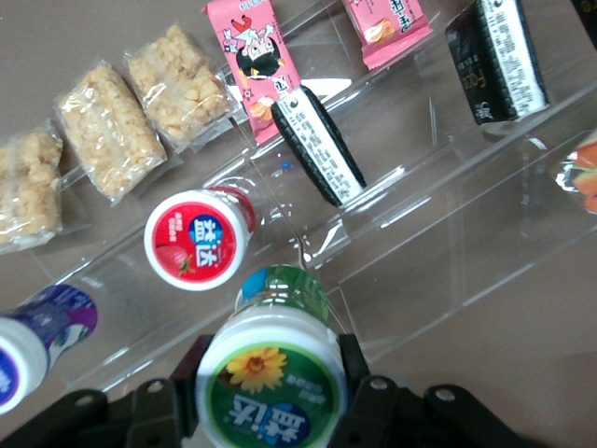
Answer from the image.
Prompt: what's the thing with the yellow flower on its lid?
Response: It's a small round gum bottle with a green label on a white lid.

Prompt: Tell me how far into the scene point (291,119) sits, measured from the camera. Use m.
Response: 0.211

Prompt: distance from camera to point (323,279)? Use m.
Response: 0.374

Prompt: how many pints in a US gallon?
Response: 8 pints

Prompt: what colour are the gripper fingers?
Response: The gripper fingers are black.

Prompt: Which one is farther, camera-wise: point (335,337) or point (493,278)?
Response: point (493,278)

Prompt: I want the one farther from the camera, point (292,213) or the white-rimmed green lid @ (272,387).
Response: point (292,213)

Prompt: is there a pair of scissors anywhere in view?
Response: No, I don't see any scissors.

